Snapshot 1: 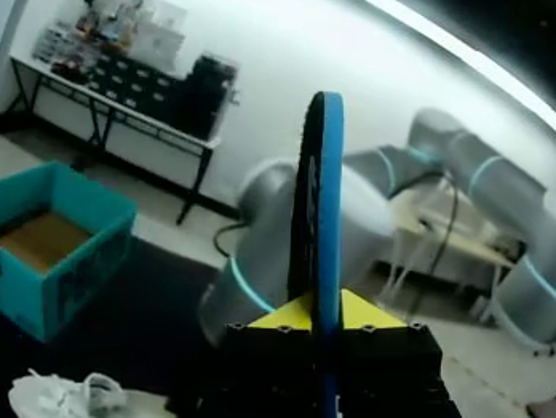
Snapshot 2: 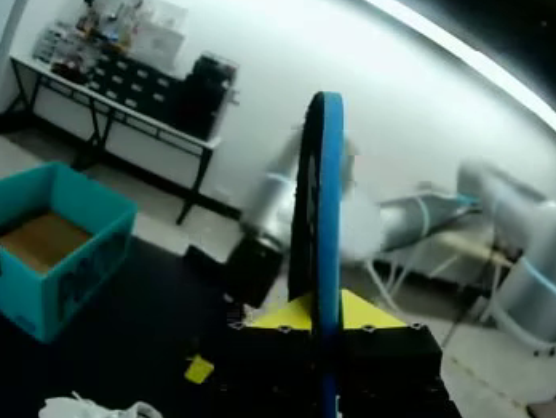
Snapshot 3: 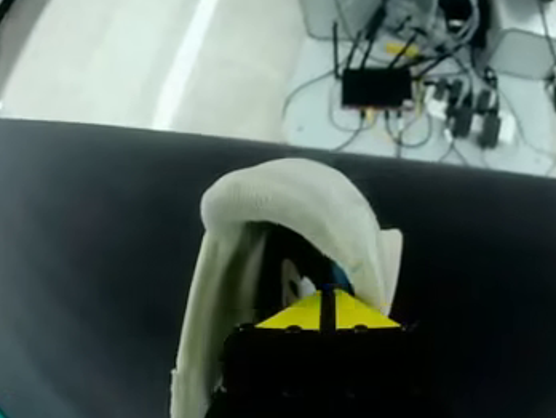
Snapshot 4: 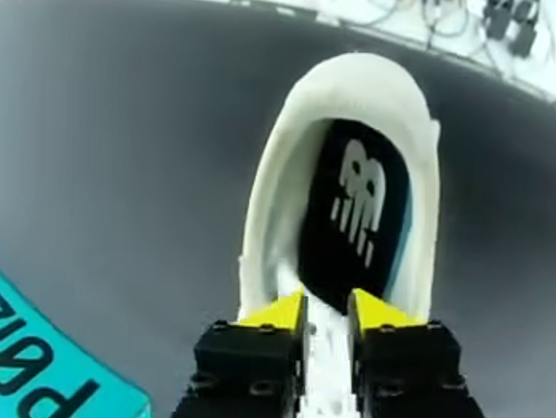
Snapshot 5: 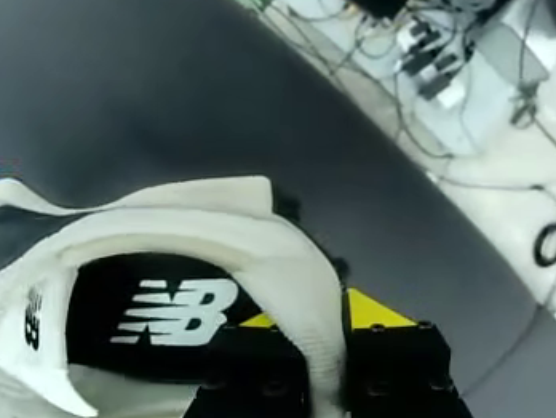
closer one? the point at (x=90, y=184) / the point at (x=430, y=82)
point at (x=90, y=184)
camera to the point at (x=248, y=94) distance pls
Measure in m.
0.31
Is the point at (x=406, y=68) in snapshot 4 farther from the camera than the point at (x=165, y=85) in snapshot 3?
no
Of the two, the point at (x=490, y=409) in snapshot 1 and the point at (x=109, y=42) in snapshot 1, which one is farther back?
point at (x=109, y=42) in snapshot 1
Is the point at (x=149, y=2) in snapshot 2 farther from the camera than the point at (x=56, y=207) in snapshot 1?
yes
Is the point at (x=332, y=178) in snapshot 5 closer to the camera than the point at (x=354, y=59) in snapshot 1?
yes
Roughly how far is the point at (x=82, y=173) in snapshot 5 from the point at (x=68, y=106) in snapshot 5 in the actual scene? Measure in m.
0.08
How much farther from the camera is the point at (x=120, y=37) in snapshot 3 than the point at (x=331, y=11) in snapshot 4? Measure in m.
0.56
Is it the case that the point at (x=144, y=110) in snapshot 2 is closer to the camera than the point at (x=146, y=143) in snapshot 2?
yes
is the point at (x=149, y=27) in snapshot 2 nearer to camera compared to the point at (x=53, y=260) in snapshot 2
no
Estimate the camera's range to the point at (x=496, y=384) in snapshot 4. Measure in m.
0.22
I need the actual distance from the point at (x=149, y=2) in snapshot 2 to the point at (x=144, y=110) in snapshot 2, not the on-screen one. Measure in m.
1.16
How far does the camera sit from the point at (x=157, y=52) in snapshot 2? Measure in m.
2.51
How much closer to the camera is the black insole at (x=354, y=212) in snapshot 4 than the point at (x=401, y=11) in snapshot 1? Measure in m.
2.27
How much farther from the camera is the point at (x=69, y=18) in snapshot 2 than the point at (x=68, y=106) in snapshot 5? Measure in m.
2.34
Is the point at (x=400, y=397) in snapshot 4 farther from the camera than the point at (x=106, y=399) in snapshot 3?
no
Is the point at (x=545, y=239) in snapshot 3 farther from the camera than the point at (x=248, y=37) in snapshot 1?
no
